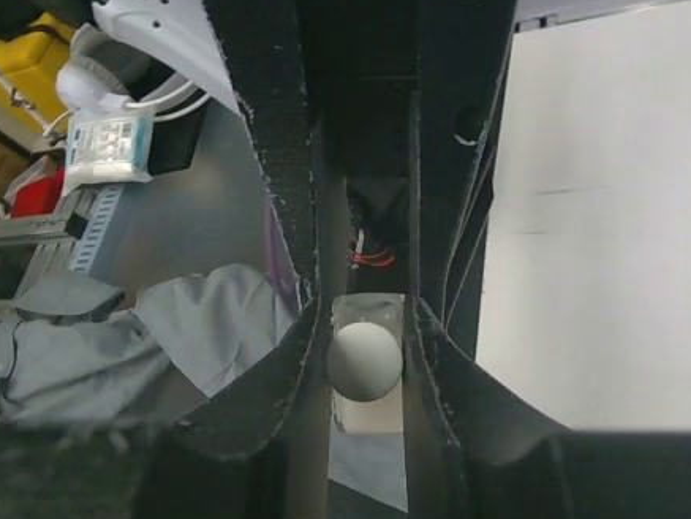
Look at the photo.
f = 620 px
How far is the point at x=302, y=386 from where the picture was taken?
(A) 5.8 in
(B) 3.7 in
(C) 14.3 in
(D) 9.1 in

B

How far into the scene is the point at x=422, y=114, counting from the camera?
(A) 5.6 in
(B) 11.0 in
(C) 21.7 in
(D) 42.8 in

A

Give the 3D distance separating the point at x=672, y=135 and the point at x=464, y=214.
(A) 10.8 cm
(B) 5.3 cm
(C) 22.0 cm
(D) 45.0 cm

D

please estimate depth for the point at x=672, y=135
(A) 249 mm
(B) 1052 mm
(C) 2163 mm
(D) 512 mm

D

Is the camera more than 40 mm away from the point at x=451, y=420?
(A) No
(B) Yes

B

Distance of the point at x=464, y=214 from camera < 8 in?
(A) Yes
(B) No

A

